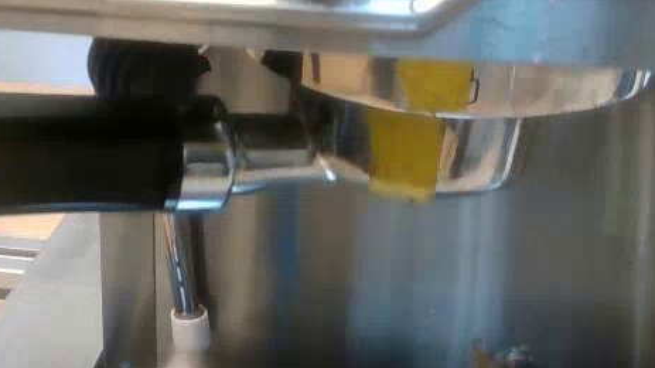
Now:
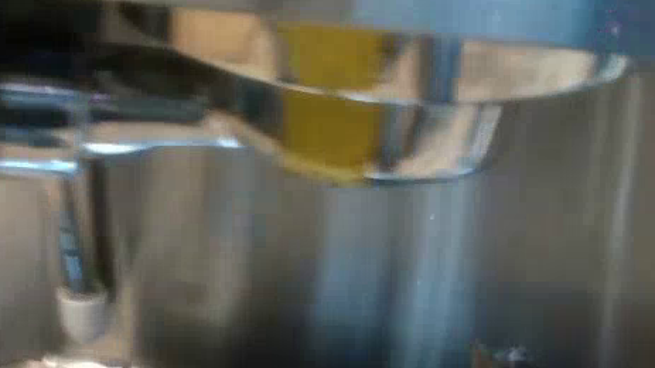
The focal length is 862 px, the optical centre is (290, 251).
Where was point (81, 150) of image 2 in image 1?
[224, 182]
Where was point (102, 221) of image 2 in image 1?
[206, 252]
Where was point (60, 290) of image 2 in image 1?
[172, 312]
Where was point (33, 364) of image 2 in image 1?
out of view
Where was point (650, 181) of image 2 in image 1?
out of view
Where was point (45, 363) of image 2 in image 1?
out of view
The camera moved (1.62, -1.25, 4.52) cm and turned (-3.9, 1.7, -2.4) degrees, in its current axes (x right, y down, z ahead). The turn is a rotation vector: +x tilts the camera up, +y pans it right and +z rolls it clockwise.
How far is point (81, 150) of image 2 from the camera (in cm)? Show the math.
Match in image 1: (224, 182)
Lens distortion: small
With the camera's turn undone = (224, 182) rotated by (3.9, -1.7, 2.4) degrees = (202, 119)
Shift in x = 202 − 81 = 121 px
Pixels from centre = 202 − 290 = -88 px
Depth = (focal length × move right − pixels from centre × move ahead) / shift = (862 × 1.62 − (-88) × 4.52) / 121 = (1396.44 − (-397.76)) / 121 = 1794.2 / 121 = 14.8 cm
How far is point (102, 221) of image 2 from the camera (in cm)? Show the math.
Match in image 1: (206, 252)
Lens distortion: small
With the camera's turn undone = (206, 252) rotated by (3.9, -1.7, 2.4) degrees = (181, 189)
Shift in x = 181 − 102 = 79 px
Pixels from centre = 181 − 290 = -109 px
Depth = (focal length × move right − pixels from centre × move ahead) / shift = (862 × 1.62 − (-109) × 4.52) / 79 = (1396.44 − (-492.68)) / 79 = 1889.12 / 79 = 23.9 cm
